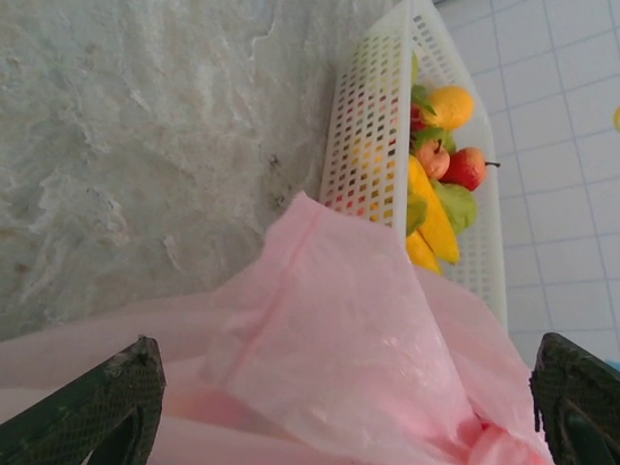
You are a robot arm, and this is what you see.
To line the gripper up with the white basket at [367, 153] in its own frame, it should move 1.8 cm to the right and 5.6 cm down.
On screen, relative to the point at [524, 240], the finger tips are lower.
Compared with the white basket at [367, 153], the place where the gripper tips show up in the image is lower.
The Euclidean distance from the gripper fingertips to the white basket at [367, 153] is 28.0 cm.
